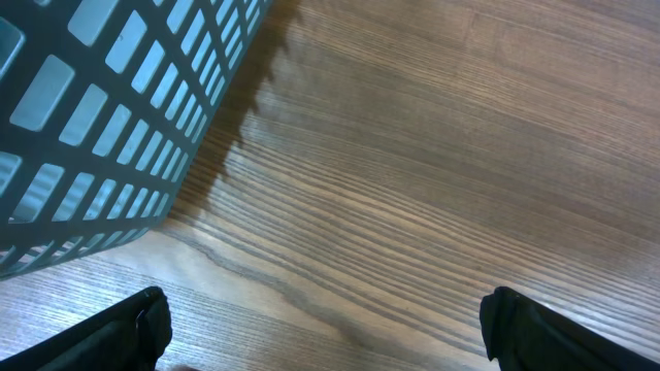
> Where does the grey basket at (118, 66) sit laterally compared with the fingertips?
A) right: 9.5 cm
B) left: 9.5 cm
B
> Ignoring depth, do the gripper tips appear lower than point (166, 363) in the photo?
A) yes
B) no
B
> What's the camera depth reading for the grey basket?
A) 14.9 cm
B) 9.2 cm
A
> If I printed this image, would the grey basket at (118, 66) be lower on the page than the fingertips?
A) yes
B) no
B
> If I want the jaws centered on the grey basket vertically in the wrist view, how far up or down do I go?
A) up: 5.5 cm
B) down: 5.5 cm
A
